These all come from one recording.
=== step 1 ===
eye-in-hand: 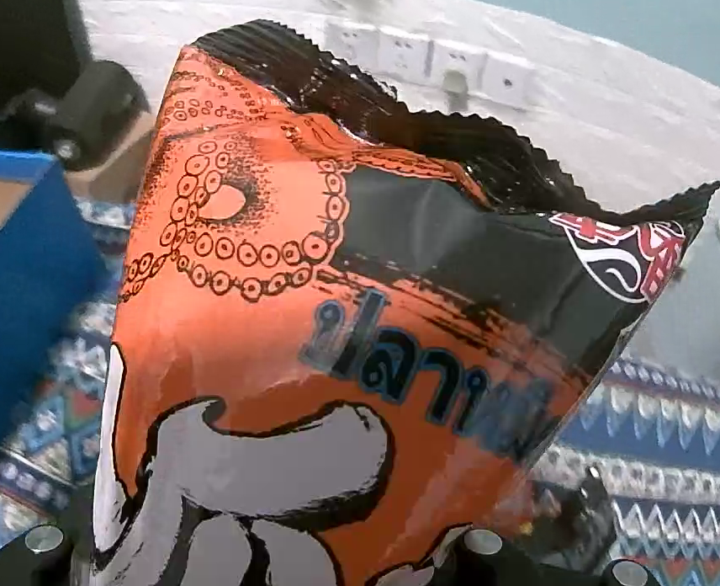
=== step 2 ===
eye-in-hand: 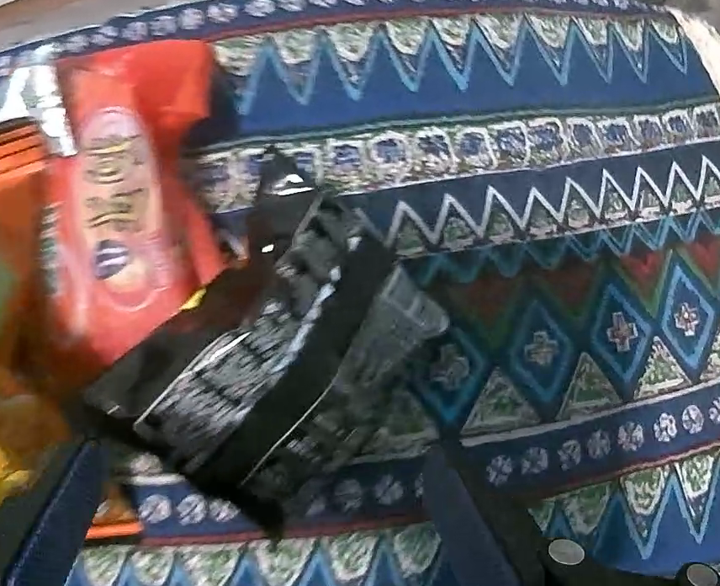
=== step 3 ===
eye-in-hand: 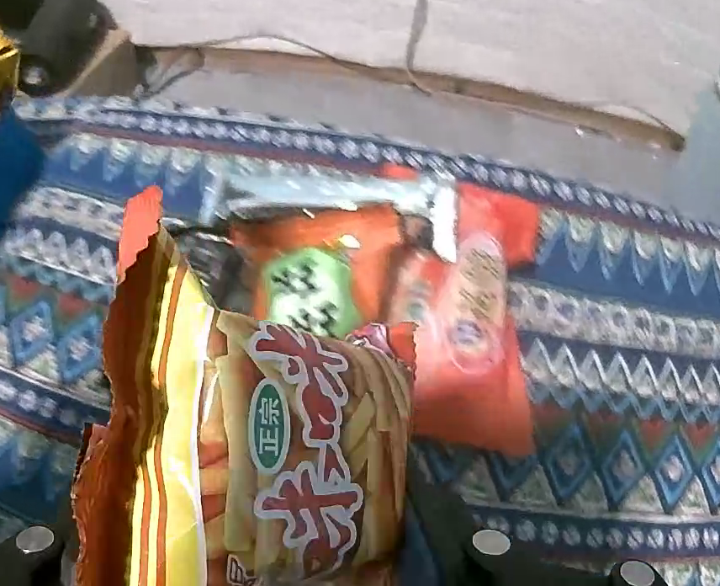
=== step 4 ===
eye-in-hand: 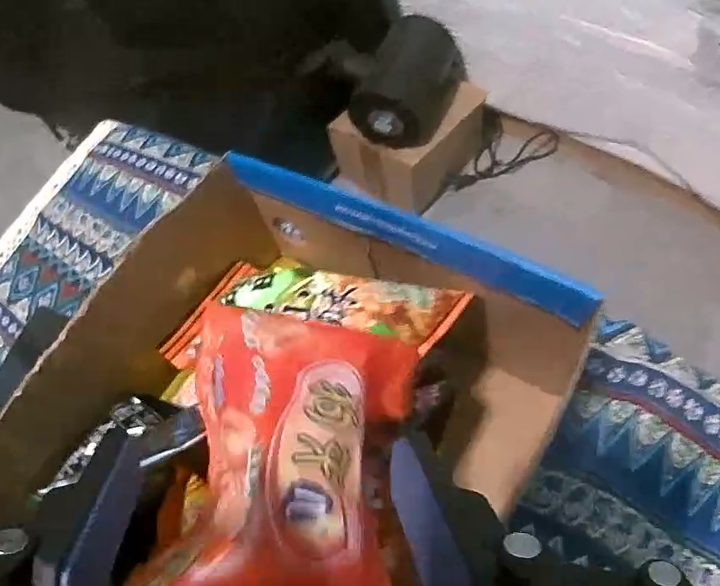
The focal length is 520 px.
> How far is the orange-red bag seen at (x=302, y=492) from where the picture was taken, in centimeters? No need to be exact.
15 centimetres.
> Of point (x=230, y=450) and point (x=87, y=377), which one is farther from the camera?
Point (x=87, y=377).
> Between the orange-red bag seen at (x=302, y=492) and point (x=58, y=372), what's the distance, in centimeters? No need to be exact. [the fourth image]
17 centimetres.
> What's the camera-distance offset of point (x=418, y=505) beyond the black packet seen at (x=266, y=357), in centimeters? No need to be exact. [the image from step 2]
4 centimetres.
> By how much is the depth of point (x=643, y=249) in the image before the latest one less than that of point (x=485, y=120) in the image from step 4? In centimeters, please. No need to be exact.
59 centimetres.
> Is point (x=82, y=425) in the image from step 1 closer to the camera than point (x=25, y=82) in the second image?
Nope.
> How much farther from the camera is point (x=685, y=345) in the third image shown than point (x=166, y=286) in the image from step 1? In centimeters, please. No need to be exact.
22 centimetres.
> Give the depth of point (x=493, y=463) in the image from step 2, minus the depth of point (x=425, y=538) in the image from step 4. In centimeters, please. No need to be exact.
9 centimetres.
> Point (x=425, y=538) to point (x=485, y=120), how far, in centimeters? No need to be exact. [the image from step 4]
91 centimetres.
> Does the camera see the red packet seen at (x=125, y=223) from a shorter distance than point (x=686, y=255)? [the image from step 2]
Yep.
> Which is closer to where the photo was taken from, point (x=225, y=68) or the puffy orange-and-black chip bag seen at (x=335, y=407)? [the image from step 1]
The puffy orange-and-black chip bag seen at (x=335, y=407).
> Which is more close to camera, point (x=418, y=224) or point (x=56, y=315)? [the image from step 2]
Point (x=56, y=315).
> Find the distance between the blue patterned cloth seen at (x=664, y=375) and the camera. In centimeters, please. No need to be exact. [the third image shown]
28 centimetres.
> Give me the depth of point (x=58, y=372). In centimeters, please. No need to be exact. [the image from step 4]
24 centimetres.
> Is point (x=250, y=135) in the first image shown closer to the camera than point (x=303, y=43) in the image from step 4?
Yep.
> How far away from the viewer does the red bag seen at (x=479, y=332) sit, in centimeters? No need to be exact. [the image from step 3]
26 centimetres.
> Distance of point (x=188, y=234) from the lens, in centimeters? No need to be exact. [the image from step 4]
29 centimetres.
